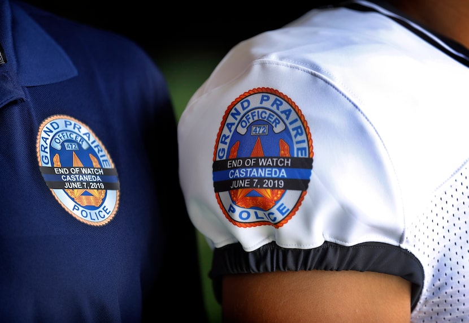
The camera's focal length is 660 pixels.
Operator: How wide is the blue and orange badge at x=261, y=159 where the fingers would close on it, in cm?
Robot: 6.5 cm
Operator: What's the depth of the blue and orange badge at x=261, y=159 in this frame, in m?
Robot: 0.437 m
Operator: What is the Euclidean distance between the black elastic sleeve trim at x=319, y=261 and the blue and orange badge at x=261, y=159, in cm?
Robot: 7.7 cm
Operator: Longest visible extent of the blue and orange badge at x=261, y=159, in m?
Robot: 0.092 m
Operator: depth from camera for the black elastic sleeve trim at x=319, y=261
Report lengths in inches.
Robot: 17.2 in
